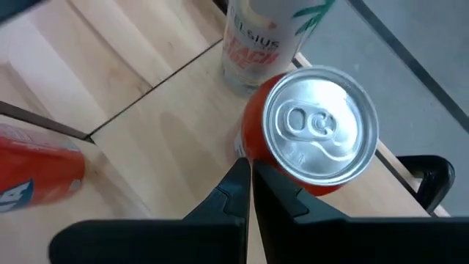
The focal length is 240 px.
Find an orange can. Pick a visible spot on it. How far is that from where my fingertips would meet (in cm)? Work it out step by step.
Where the fingertips would meet: at (256, 170), depth ≈ 10.9 cm
Orange can: at (41, 158), depth ≈ 17.9 cm
Forward = object depth - fingertip depth = 17.9 - 10.9 = 7.0 cm
Right of the fingertips ≈ -15.6 cm
Down from the fingertips ≈ 0.3 cm
Distance = √(forward² + right² + down²) = √(7.0² + (-15.6)² + 0.3²) = 17.1 cm
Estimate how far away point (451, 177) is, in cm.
24.7
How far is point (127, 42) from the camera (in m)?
0.28
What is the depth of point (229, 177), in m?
0.08
